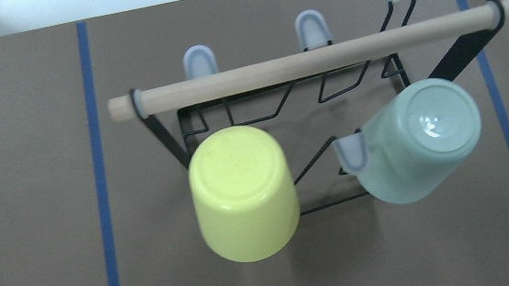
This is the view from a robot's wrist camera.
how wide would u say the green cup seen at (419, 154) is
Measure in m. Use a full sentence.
To fit around the green cup seen at (419, 154), the fingers should spread 0.063 m.
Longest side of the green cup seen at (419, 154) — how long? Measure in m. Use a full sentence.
Taking its longest dimension, the green cup seen at (419, 154) measures about 0.098 m.
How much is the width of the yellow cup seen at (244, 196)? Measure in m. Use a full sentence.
For the yellow cup seen at (244, 196), the width is 0.063 m.
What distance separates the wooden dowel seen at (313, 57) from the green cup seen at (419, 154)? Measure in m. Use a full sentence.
The actual distance between the wooden dowel seen at (313, 57) and the green cup seen at (419, 154) is close to 0.086 m.
